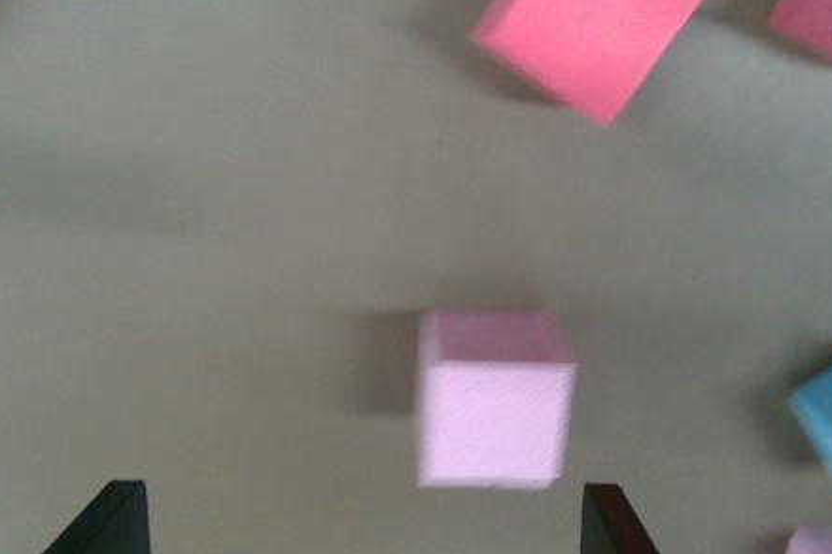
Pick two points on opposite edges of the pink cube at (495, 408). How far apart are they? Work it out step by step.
Real size ~ 8.5 cm
Edge pixels: (493, 485), (499, 313)
Size in pixels = sqrt((499 - 493)**2 + (485 - 313)**2) = 172 px
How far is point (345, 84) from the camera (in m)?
0.340
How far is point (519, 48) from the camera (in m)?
0.280
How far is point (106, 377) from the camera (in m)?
0.379
